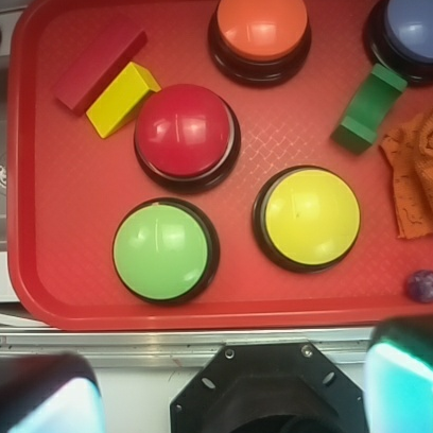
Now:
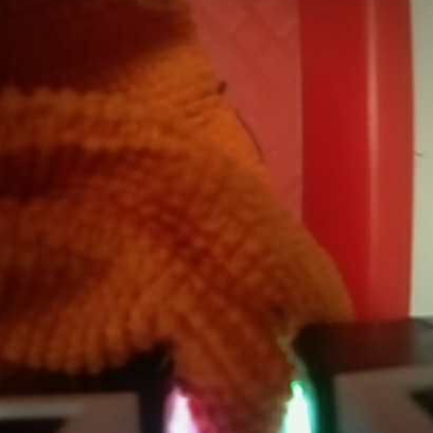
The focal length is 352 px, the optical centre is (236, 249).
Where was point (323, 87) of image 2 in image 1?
out of view
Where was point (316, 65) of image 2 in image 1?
out of view
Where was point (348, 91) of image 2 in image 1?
out of view
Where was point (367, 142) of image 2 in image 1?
out of view
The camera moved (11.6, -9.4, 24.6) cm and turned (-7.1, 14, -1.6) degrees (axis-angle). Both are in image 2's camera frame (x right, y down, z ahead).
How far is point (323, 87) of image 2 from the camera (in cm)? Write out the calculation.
Same point in image 1: out of view, so can't triangulate
Estimated depth ~ 7.5 cm
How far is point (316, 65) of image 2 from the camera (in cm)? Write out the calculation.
Same point in image 1: out of view, so can't triangulate
Estimated depth ~ 7.6 cm
